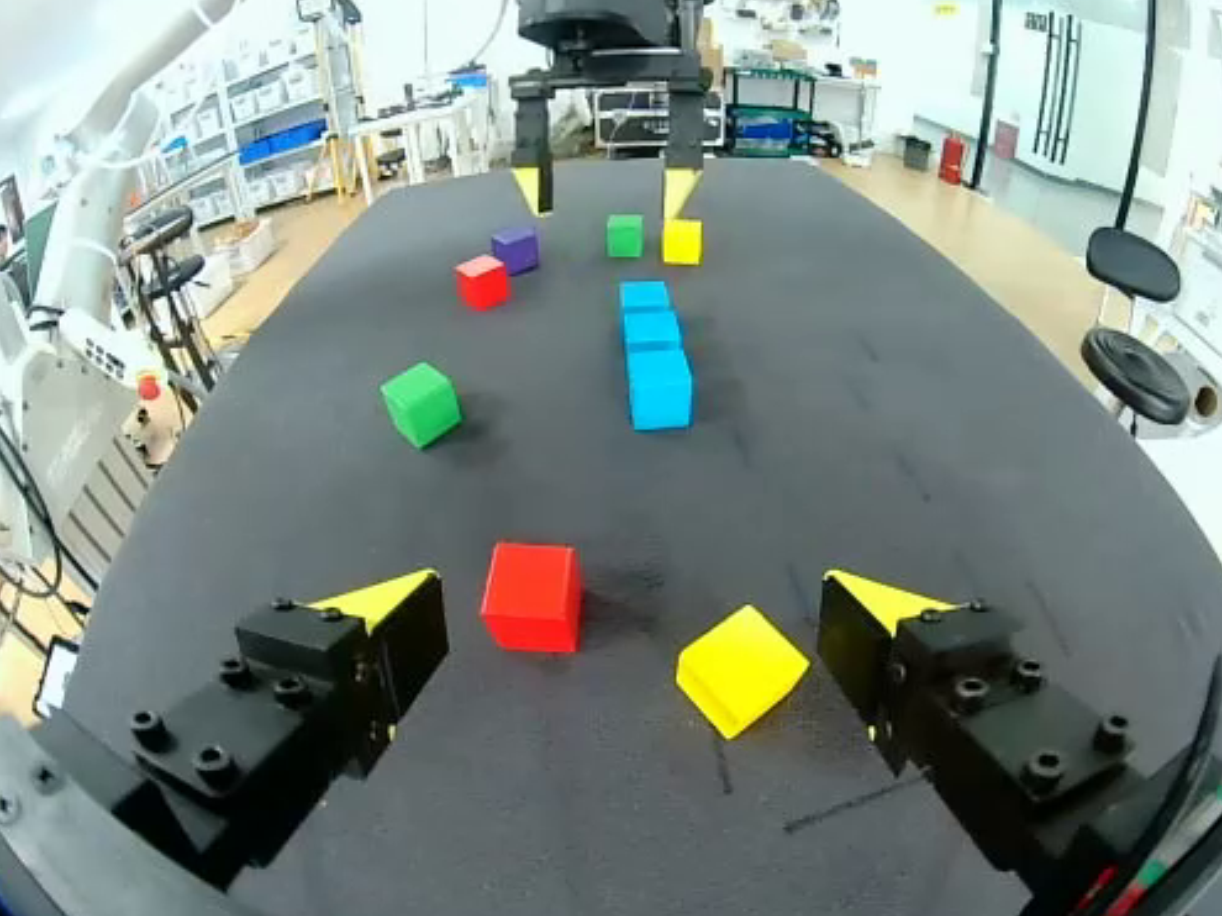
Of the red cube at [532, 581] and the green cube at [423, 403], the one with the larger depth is the green cube.
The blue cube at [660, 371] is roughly 3.2 centimeters across.
